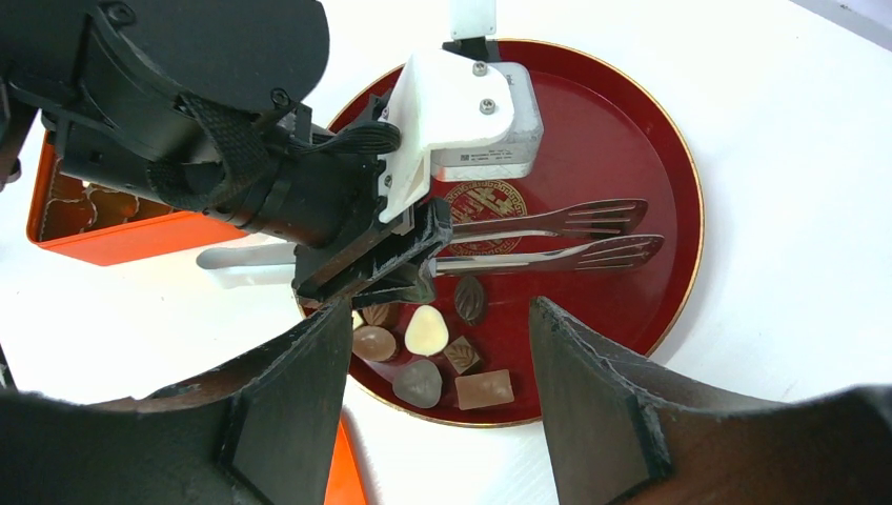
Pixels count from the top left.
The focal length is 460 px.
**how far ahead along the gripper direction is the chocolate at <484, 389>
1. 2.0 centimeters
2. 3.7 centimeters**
2

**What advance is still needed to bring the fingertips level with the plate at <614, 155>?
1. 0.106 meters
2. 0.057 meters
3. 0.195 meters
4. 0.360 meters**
3

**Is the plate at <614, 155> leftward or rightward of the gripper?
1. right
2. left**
1

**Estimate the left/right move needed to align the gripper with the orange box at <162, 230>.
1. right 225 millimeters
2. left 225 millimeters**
2

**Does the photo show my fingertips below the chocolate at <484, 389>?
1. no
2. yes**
1

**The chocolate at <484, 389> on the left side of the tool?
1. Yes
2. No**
2

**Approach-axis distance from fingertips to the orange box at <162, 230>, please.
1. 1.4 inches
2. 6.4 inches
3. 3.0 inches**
2

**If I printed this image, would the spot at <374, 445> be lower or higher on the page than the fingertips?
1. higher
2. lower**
2

